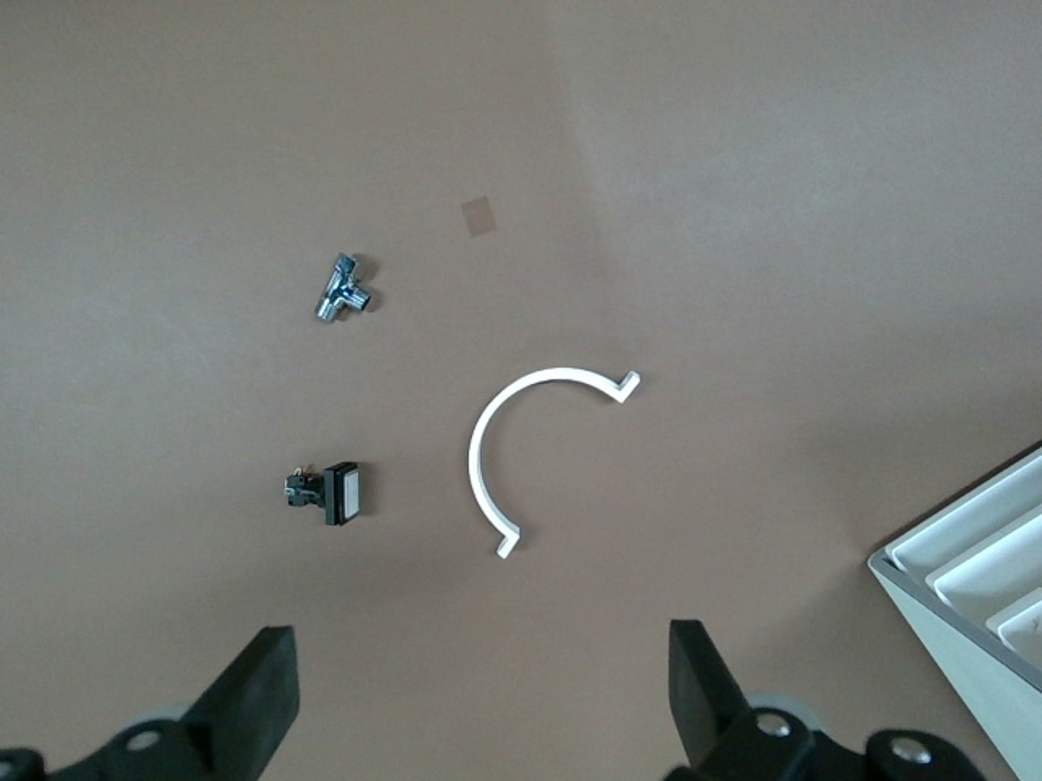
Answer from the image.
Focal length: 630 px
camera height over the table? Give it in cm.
55.4 cm.

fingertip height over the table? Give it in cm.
39.8 cm.

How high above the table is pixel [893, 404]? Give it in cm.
0.0 cm.

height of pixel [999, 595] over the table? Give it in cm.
8.6 cm.

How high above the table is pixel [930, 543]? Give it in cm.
1.7 cm.

